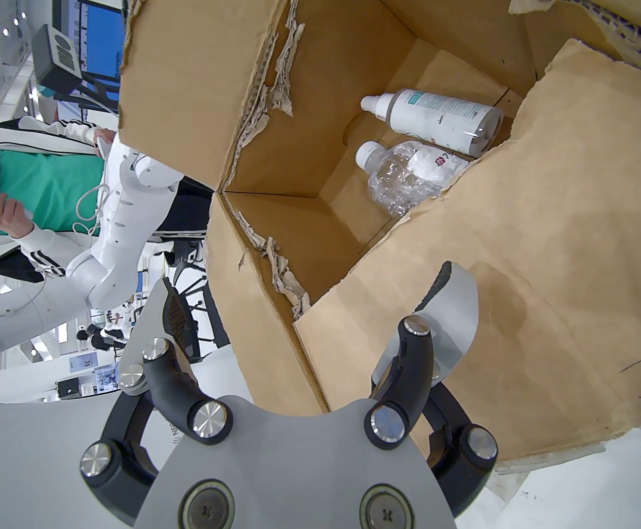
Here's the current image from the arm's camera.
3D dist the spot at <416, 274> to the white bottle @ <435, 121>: 16.4 cm.
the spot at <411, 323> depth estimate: 8.2 cm.
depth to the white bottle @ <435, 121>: 20.3 cm.
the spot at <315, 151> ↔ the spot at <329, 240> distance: 11.8 cm.
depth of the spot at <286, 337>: 21.0 cm.
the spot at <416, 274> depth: 12.3 cm.
